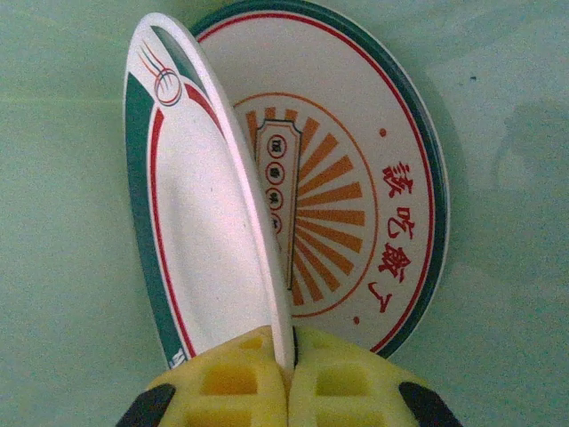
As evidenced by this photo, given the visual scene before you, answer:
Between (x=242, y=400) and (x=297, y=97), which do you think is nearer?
(x=242, y=400)

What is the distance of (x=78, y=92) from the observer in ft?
0.59

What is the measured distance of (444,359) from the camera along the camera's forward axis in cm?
14.7

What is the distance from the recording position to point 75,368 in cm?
19.5

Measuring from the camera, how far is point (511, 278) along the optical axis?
0.13 m

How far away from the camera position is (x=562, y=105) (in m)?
0.11

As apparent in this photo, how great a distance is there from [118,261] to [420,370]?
0.573 ft

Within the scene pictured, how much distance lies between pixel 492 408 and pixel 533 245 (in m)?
0.07

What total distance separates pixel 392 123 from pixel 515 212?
53mm

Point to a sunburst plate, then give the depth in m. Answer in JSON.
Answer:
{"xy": [364, 178], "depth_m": 0.141}

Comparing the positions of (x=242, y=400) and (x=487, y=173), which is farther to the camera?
(x=487, y=173)

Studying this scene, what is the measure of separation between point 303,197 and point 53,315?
0.15m

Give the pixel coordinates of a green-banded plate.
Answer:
[200, 222]

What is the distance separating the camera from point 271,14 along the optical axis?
0.15m

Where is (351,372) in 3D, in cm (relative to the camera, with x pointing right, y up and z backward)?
(1.4, -3.2, -7.0)

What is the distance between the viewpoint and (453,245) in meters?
0.14

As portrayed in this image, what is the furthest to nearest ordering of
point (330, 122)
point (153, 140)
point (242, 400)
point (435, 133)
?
point (153, 140)
point (330, 122)
point (435, 133)
point (242, 400)

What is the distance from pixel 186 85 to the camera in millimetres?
127

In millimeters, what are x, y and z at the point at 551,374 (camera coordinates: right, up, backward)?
(98, -57, -125)
